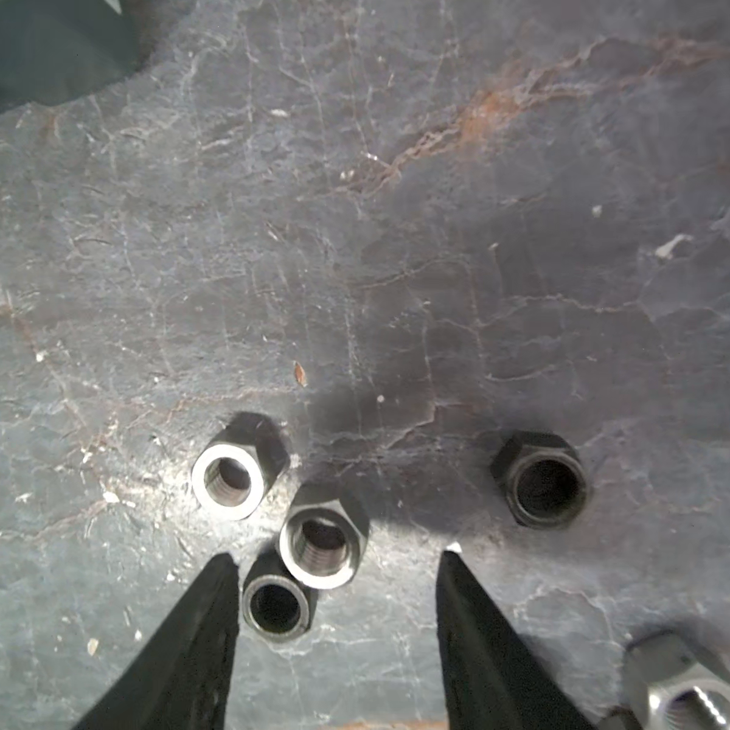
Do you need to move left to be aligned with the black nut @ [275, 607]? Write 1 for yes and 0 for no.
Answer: 1
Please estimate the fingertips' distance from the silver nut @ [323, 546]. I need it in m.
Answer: about 0.031 m
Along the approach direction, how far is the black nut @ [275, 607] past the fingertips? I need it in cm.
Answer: about 1.6 cm
